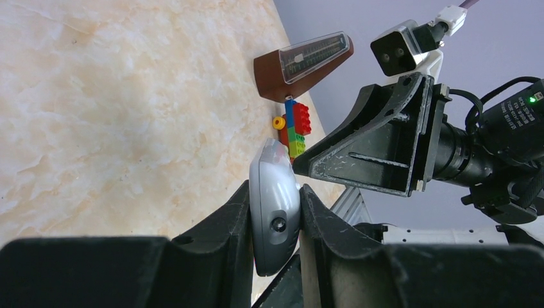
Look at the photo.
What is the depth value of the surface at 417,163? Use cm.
Approximately 22.9 cm.
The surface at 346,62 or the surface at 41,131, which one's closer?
The surface at 41,131 is in front.
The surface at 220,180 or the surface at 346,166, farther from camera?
The surface at 220,180 is further away.
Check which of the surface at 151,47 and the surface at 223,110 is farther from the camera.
That would be the surface at 223,110.
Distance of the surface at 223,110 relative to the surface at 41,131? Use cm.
About 27.0 cm, straight-line.
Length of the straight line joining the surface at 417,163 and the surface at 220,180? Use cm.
31.1 cm
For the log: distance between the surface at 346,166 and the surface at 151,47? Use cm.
Just about 35.8 cm.
